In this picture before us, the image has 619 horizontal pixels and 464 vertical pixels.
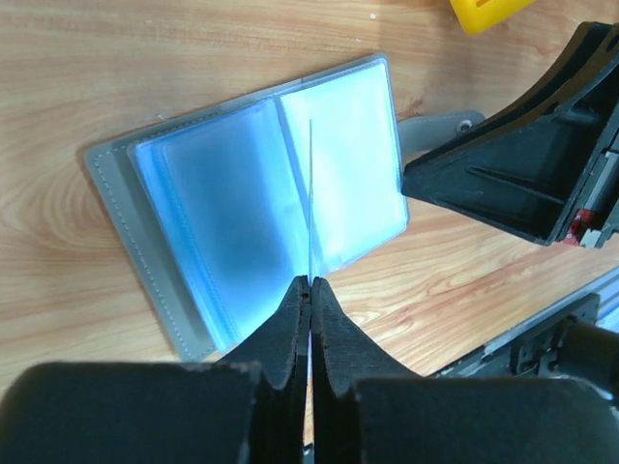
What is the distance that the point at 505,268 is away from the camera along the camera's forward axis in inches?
14.59

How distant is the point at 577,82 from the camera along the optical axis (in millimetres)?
183

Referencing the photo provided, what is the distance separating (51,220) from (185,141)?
0.056 m

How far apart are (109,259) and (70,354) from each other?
0.132 feet

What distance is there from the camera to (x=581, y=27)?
0.206m

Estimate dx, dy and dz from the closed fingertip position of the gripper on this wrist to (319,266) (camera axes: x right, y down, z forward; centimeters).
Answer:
(0.5, 0.0, 7.5)

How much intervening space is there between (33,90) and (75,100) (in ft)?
0.042

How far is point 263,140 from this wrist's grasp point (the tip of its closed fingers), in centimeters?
7.6

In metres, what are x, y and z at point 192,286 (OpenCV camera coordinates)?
(-0.048, 0.023, 0.173)

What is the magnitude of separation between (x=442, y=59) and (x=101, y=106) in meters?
0.204

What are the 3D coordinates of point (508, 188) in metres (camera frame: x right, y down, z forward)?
(0.103, -0.022, 0.215)

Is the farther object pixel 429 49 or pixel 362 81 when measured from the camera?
pixel 429 49

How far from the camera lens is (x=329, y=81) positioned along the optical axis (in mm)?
201

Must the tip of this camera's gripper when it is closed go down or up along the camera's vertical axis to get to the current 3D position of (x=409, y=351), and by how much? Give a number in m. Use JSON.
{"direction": "down", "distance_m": 0.069}

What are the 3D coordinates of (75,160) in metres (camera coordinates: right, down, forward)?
(-0.086, -0.026, 0.154)

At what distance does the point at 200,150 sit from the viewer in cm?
16.6

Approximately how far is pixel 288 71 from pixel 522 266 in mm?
306

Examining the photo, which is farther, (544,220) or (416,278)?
(416,278)

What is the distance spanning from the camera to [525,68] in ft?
1.061

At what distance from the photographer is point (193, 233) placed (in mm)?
170

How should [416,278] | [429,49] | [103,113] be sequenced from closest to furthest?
[103,113], [429,49], [416,278]

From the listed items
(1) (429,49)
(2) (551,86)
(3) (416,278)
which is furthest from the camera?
(3) (416,278)

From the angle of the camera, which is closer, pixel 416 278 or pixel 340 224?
pixel 340 224

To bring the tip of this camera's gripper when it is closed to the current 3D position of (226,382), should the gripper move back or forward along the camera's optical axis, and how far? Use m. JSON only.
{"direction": "back", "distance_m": 0.117}

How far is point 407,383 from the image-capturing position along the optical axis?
32 mm

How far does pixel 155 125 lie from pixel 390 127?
4.74 inches

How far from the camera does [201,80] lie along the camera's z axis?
176mm
